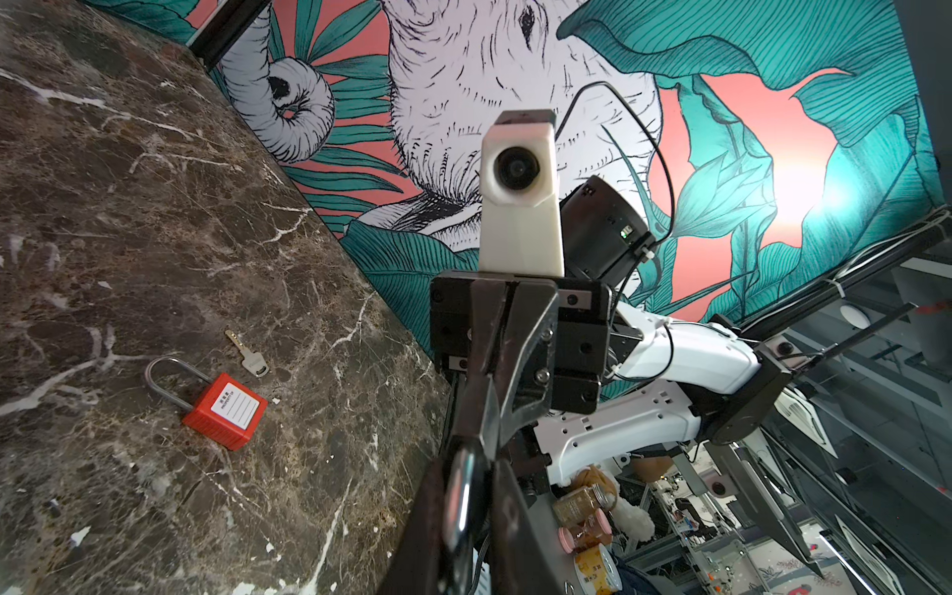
**Would turning the camera right swing it away from or toward the small silver key located at 253,362?**
Away from.

**If the gripper moves left in the camera's view, relative to the red padlock is it heading away from it or toward it?**
Toward it.

